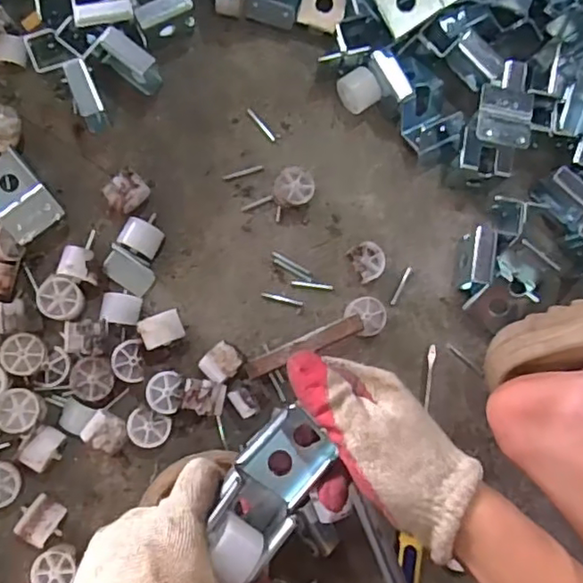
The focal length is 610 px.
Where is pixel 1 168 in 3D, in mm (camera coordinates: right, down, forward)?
(-253, -107, 528)

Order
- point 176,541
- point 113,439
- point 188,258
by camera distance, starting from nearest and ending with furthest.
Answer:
point 176,541 → point 113,439 → point 188,258

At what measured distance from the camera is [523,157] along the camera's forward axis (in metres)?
0.581

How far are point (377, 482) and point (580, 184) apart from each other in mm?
356

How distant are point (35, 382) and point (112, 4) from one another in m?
0.324

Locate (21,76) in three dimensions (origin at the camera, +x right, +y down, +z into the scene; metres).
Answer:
(-0.240, -0.192, 0.541)

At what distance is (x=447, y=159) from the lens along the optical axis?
22.43 inches

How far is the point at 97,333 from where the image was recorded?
0.505m

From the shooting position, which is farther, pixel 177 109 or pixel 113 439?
pixel 177 109

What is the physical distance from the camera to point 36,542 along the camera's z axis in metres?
0.478

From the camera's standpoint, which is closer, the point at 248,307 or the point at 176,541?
the point at 176,541

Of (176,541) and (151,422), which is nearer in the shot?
(176,541)

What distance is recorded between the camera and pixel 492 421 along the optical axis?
1.586ft

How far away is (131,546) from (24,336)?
24.9 centimetres

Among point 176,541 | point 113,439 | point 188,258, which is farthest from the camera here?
point 188,258

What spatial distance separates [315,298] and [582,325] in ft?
0.731

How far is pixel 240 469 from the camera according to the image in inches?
14.49

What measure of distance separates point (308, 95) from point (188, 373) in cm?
28.0

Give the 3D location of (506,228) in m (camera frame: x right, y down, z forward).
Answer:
(0.201, -0.059, 0.566)

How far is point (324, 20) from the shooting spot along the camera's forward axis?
0.557 meters

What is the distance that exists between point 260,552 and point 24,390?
0.876 feet

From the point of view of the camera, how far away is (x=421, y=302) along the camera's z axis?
557mm

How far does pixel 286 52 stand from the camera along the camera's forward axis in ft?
1.880
